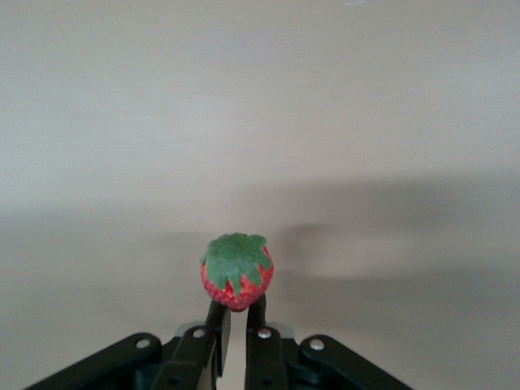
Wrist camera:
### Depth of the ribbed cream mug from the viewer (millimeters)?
No ribbed cream mug in this image

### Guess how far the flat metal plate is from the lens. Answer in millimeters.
Not in frame

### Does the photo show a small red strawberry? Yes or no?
Yes

